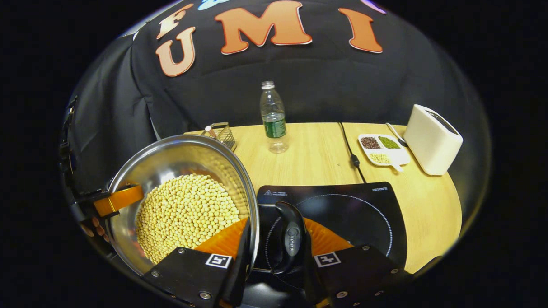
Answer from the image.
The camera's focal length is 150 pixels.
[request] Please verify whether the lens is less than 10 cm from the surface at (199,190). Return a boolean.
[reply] False
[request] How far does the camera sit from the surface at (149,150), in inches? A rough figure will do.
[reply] The depth is 7 in.
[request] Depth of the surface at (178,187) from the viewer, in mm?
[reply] I'd say 191 mm.
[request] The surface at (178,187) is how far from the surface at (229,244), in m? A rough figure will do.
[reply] Around 0.16 m.
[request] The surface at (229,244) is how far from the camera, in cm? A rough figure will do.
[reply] Approximately 8 cm.
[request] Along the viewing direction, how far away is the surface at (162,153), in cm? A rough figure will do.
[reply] 19 cm or so.
